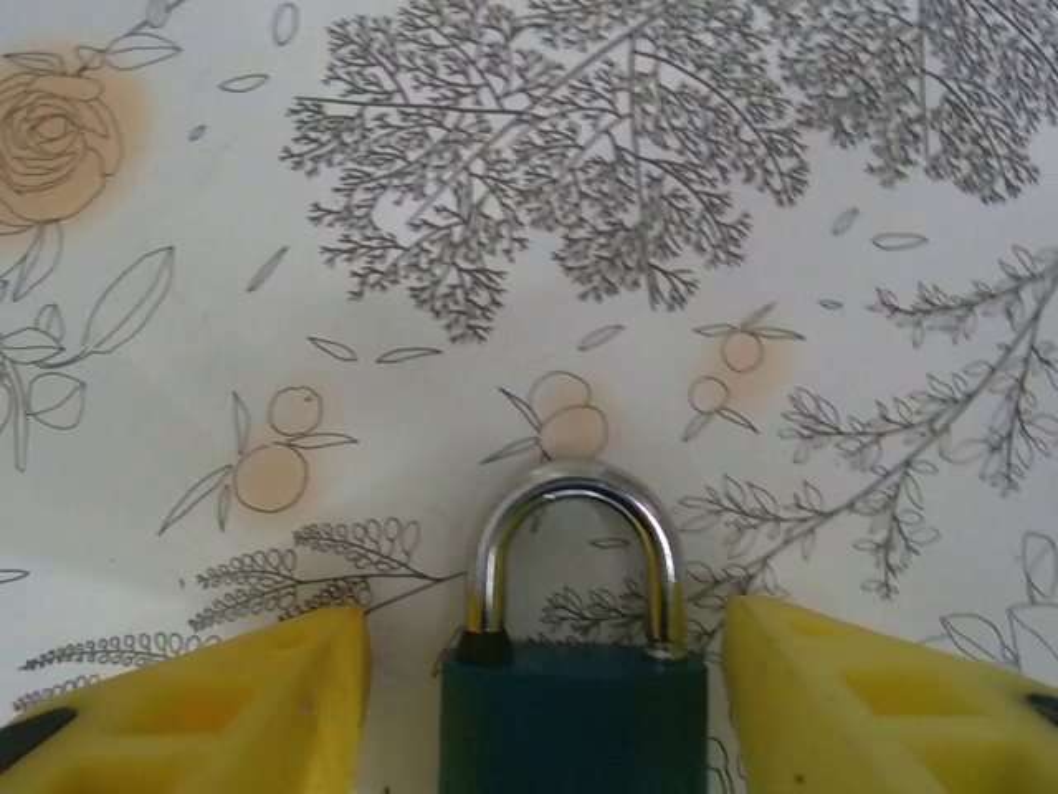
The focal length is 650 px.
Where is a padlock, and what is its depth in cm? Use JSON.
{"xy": [541, 718], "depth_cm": 8.3}
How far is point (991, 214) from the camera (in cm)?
10.8
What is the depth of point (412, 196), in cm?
10.6
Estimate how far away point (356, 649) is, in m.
0.090
